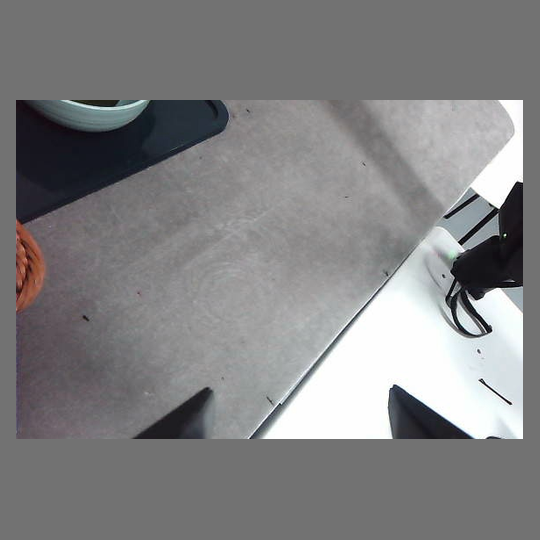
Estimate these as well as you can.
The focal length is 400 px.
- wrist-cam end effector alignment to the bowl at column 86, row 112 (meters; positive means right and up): -0.174, 0.101
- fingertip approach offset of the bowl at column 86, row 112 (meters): 0.247
